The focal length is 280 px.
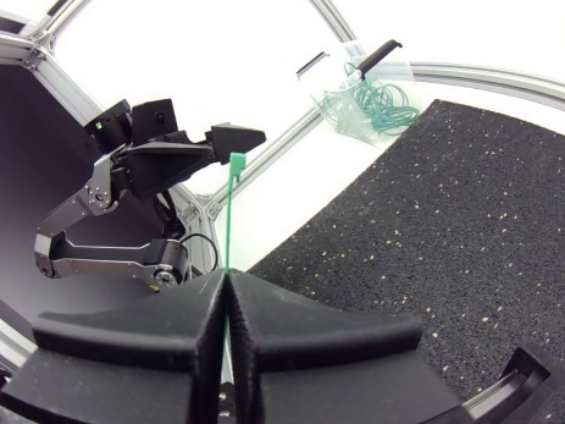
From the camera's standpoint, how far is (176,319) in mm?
48

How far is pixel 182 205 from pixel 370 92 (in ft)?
1.962

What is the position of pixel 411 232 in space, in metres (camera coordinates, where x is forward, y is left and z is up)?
(0.355, -0.181, -0.029)

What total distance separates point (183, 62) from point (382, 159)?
0.574 meters

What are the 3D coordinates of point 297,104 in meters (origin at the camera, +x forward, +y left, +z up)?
(0.807, -0.053, 0.326)

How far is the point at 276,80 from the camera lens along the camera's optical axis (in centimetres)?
75.7

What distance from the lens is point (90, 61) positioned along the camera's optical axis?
0.553 meters

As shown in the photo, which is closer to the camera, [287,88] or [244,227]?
[244,227]

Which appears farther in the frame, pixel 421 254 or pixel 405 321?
pixel 421 254

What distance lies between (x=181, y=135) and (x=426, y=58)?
65.2 centimetres

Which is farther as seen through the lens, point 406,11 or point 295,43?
point 295,43

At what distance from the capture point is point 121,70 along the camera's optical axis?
599 mm

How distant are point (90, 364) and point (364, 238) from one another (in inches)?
15.88

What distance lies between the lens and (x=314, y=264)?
0.431 meters

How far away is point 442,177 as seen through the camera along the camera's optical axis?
0.376 metres

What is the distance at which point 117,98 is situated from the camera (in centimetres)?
62.9

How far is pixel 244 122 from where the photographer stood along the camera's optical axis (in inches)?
30.72
